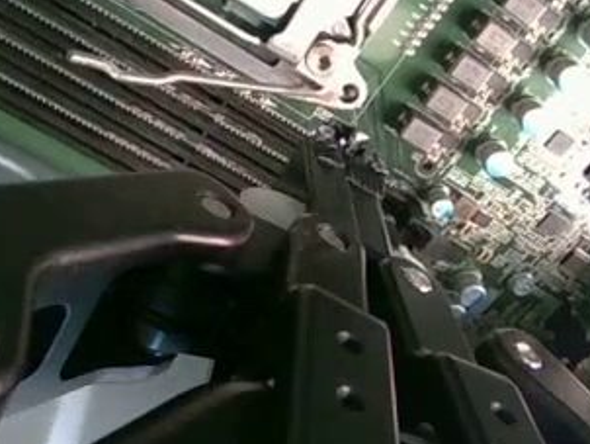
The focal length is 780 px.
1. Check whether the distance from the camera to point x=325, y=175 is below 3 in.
No
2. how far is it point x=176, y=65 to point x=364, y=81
Approximately 5.0 cm
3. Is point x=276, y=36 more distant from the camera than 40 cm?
No
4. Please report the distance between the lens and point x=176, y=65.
Approximately 20.4 cm
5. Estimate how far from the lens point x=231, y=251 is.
Approximately 10.9 cm
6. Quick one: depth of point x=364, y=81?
Approximately 20.9 cm
